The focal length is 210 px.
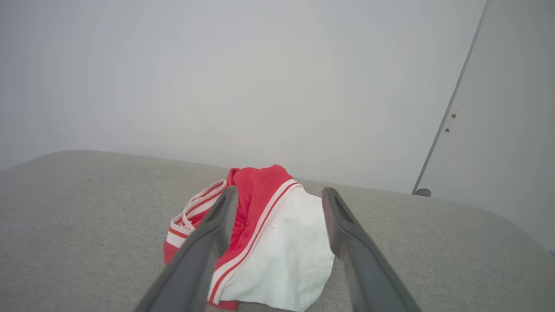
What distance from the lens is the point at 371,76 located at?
459mm

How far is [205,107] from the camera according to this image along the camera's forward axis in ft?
1.859

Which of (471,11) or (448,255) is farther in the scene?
(471,11)

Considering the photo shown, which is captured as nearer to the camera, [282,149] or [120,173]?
[120,173]

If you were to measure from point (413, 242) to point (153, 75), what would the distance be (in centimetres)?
66.5

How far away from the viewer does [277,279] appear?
0.186 metres

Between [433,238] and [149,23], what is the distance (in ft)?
2.339

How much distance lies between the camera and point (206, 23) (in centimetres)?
47.5

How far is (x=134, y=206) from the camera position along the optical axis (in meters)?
0.329

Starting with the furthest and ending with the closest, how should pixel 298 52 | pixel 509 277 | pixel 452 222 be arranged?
1. pixel 298 52
2. pixel 452 222
3. pixel 509 277

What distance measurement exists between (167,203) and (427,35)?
56.8 cm

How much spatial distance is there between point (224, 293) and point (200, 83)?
49.0 cm

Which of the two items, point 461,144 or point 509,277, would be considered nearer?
point 509,277

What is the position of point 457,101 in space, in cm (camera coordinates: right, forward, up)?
(42.3, 48.6, 12.6)

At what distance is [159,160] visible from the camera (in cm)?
48.0

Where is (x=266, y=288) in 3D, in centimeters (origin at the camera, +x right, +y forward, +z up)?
(-0.8, 18.4, -11.6)

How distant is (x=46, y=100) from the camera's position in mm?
652

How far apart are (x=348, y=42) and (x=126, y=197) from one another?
509 millimetres

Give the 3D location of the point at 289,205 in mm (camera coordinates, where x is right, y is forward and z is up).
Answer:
(15, 233, -55)

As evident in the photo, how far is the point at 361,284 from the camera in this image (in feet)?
0.211

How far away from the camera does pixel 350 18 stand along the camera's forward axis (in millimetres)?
420

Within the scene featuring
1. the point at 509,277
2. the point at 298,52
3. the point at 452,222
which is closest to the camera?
the point at 509,277

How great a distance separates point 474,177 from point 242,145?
63.2 cm
